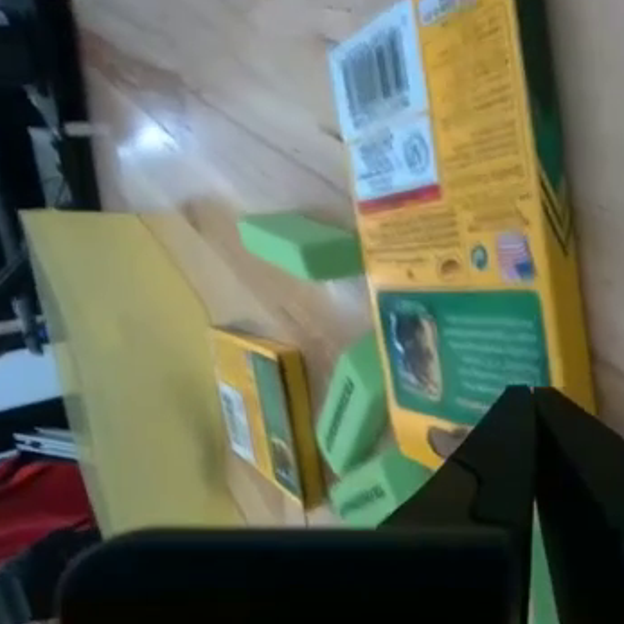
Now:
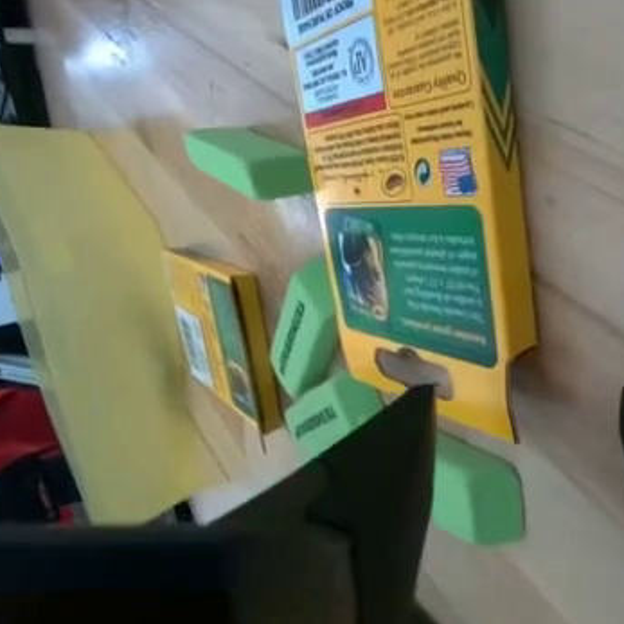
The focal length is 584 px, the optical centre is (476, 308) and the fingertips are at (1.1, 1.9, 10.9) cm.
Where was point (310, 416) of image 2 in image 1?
[356, 493]
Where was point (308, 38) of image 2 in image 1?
[363, 133]
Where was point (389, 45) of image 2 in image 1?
[445, 141]
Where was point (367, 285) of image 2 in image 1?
[420, 365]
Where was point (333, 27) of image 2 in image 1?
[388, 124]
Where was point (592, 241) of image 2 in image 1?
out of view
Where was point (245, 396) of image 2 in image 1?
[288, 472]
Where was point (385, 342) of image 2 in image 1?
[439, 421]
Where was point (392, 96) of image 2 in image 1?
[448, 187]
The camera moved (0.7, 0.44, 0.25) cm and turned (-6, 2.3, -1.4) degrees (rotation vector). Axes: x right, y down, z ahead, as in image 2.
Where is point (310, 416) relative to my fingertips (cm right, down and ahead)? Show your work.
Match in image 1: (356, 493)
Lens distortion: small
Corrected for the turn = (356, 493) rotated by (6, -2.3, 1.4) degrees = (331, 426)
Disparity in x = 331 - 310 = 21 px
Pixels from centre = 331 - 476 = -145 px
Depth = (focal length * move right - pixels from centre * move ahead) / disparity = (584 * 0.7 - (-145) * 0.25) / 21 = (408.8 - (-36.25)) / 21 = 445.05 / 21 = 21.2 cm
Right of the camera = (x - centre x) * depth / focal length = (310 - 476) * 21.2 / 584 = -6.0 cm
Down from the camera = (y - centre y) * depth / focal length = (416 - 308) * 21.2 / 584 = 3.9 cm
Offset = (right, down, depth) - fingertips = (-6.0, 3.9, 21.2) - (1.1, 1.9, 10.9) = (-7.1, 2.0, 10.3) cm
Is that point where the fingertips would close? no
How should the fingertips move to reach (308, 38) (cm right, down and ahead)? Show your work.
Match in image 1: (363, 133)
Lens distortion: small
Corrected for the turn = (363, 133) rotated by (6, -2.3, 1.4) degrees = (339, 59)
Disparity in x = 339 - 308 = 31 px
Pixels from centre = 339 - 476 = -137 px
Depth = (focal length * move right - pixels from centre * move ahead) / disparity = (584 * 0.7 - (-137) * 0.25) / 31 = (408.8 - (-34.25)) / 31 = 443.05 / 31 = 14.3 cm
Right of the camera = (x - centre x) * depth / focal length = (308 - 476) * 14.3 / 584 = -4.1 cm
Down from the camera = (y - centre y) * depth / focal length = (38 - 308) * 14.3 / 584 = -6.6 cm
Offset = (right, down, depth) - fingertips = (-4.1, -6.6, 14.3) - (1.1, 1.9, 10.9) = (-5.2, -8.5, 3.4) cm
Is that point where the fingertips would close? no
